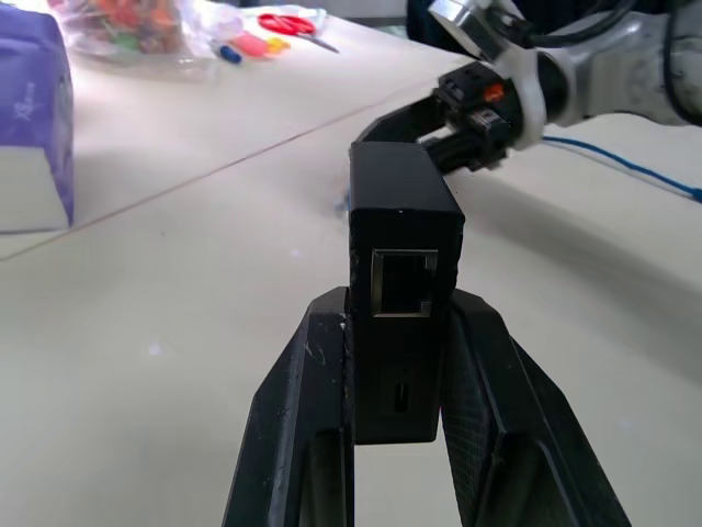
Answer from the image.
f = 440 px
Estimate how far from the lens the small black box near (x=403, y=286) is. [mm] Maybe 80 mm.
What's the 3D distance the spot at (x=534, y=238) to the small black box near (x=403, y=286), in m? They're about 0.242 m apart.
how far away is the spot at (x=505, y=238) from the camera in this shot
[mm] Somewhere near 285 mm.
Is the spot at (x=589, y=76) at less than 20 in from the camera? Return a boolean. True
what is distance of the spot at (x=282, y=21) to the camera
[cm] It's about 64.7 cm away.
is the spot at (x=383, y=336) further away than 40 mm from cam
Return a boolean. True
